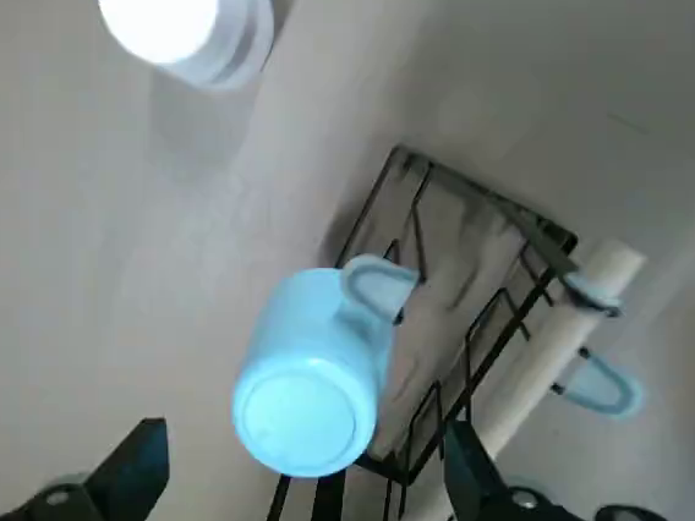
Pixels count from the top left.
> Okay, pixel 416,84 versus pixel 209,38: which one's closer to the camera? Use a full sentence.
Of pixel 416,84 and pixel 209,38, the lower depth value goes to pixel 209,38.
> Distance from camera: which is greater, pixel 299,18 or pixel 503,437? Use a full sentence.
Seen from the camera, of pixel 299,18 and pixel 503,437 the further one is pixel 299,18.
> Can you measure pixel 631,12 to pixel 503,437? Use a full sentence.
A string stretched from pixel 631,12 to pixel 503,437 would measure 0.259m.
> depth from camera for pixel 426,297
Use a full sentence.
From the look of it, pixel 426,297 is 0.334m from the camera.
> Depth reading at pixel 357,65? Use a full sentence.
Relative to the camera, pixel 357,65 sits at a depth of 0.293m.
